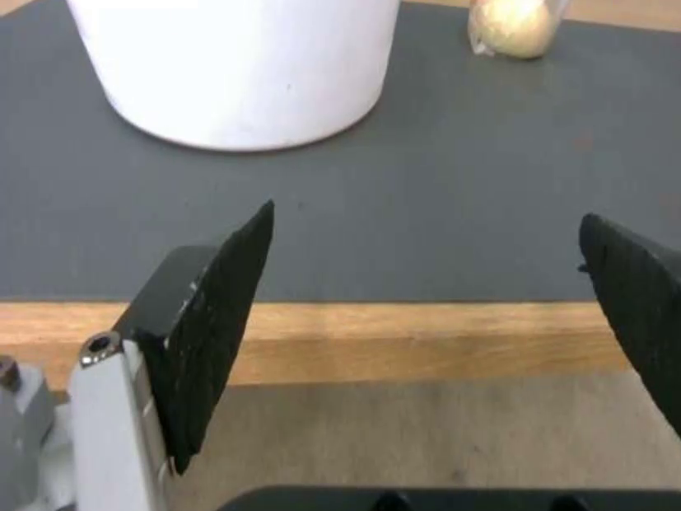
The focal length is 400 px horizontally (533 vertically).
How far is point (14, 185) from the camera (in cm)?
18.6
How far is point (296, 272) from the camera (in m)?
0.173
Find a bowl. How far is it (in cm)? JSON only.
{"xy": [240, 36], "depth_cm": 18.4}
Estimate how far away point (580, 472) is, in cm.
94.0
